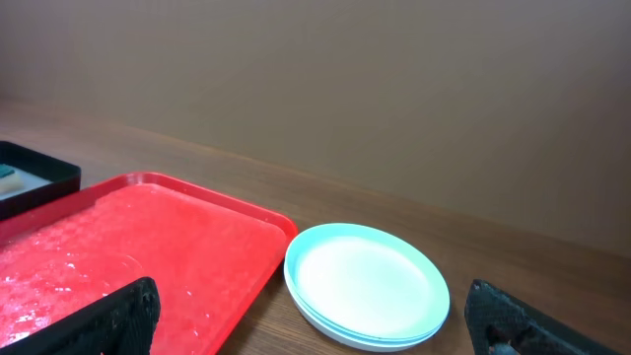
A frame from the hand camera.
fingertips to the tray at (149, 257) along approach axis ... 8.2 inches
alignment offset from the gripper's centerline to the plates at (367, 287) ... right by 2.4 inches and down by 7.5 inches
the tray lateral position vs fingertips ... left by 7.1 inches
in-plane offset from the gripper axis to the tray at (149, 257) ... left by 7.1 inches and down by 6.1 inches
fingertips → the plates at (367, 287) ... 11.2 inches
